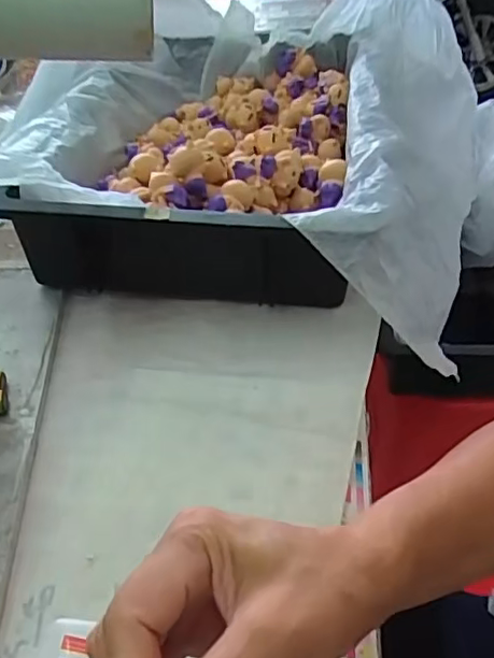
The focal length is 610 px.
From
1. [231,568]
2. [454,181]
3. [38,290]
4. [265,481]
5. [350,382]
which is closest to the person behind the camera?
[231,568]

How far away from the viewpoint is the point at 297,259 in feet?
1.559

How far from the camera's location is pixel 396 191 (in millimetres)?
477

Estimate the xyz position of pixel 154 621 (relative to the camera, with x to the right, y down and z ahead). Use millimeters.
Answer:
(-32, 101, 202)

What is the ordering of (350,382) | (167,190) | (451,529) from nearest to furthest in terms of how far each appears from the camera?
(451,529)
(350,382)
(167,190)

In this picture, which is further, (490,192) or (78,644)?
(490,192)

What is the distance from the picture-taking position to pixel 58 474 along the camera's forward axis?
1.327 feet

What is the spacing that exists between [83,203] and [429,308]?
0.302 m

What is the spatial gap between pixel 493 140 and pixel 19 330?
0.670m

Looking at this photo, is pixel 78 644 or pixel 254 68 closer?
pixel 78 644

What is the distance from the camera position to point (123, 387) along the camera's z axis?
1.517 ft

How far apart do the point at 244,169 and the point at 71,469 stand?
0.283 m

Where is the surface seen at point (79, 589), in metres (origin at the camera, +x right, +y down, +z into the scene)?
(-0.097, 0.151, 0.340)

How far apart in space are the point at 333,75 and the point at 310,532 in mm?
573

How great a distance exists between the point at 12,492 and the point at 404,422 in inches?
19.52

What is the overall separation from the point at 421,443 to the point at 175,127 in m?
0.478

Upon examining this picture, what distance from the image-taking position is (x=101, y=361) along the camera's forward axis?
19.06 inches

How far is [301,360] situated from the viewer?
1.529ft

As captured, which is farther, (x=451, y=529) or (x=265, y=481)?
(x=265, y=481)

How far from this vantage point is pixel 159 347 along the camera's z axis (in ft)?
1.613

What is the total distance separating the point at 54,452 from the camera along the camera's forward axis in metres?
0.418

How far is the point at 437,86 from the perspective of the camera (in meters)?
0.675

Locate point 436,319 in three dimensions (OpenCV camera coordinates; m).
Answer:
(0.165, -0.007, 0.538)
